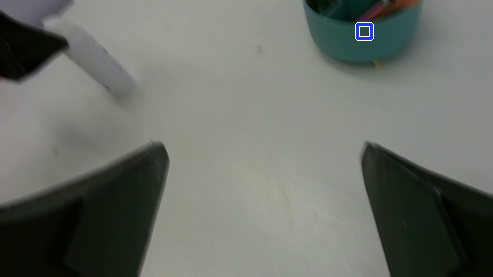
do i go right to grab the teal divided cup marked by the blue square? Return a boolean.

true

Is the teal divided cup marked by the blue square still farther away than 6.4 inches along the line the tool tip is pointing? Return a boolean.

true

